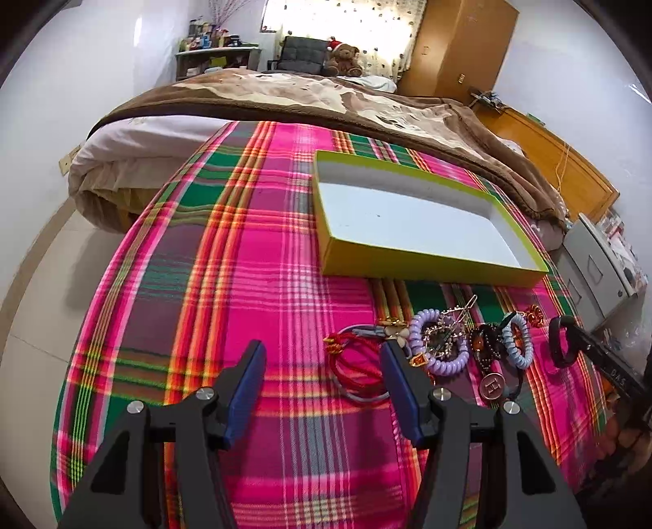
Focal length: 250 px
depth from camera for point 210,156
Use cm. It's roughly 25.5 cm from the lens.
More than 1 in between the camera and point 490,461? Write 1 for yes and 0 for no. 1
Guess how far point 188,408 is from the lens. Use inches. About 2.6 in.
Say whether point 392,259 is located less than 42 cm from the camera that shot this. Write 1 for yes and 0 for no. 1
